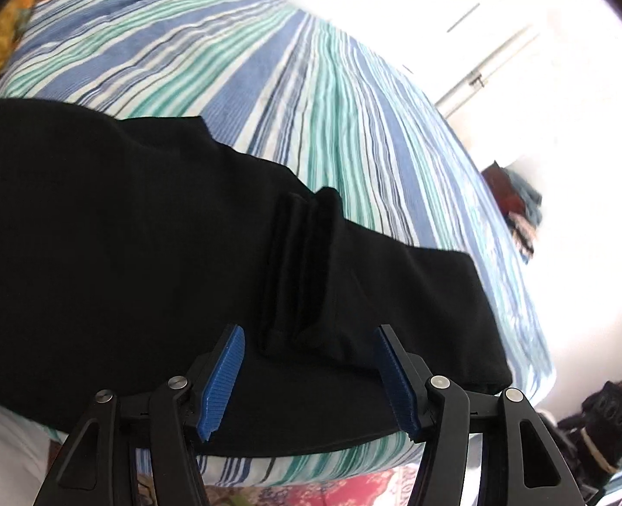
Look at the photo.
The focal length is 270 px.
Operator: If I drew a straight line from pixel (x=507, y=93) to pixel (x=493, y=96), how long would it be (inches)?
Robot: Around 7.6 inches.
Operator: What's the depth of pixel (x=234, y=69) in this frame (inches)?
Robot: Around 12.0 inches.
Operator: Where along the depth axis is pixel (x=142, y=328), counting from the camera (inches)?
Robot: Around 4.7 inches.
